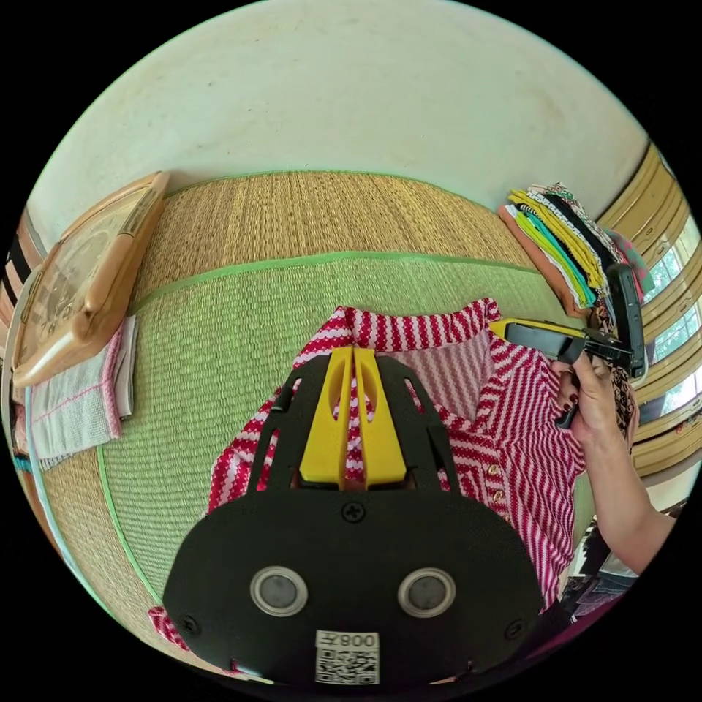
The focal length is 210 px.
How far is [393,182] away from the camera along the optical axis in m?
0.394

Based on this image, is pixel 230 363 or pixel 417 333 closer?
pixel 230 363

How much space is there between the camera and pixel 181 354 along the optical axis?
175mm

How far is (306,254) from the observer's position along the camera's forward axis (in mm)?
258

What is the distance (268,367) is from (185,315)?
0.127 metres

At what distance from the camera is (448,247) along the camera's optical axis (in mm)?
348

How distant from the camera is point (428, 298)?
0.279m

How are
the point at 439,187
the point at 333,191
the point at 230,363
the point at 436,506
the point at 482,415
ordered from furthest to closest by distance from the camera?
the point at 439,187
the point at 333,191
the point at 482,415
the point at 230,363
the point at 436,506

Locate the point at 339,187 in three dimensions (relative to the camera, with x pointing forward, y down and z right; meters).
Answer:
(0.337, -0.351, -0.031)

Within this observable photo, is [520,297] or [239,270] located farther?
[520,297]

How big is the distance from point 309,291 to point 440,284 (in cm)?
20.4

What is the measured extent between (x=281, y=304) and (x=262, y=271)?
0.058m

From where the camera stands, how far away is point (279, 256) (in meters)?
0.246

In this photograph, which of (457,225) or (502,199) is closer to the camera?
(457,225)

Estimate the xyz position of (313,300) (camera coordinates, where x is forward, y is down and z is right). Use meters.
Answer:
(0.233, -0.067, -0.049)

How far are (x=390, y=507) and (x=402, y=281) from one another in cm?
28.0

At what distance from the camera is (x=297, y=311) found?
22.4 centimetres

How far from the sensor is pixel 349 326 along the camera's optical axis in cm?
22.3

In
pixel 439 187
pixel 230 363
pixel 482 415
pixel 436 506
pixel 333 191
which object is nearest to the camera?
pixel 436 506

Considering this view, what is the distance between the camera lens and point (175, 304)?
0.189 m

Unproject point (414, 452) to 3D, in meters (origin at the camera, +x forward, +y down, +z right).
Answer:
(0.068, 0.034, 0.022)

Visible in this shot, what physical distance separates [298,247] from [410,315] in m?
0.182

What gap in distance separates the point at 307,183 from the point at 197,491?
520 mm
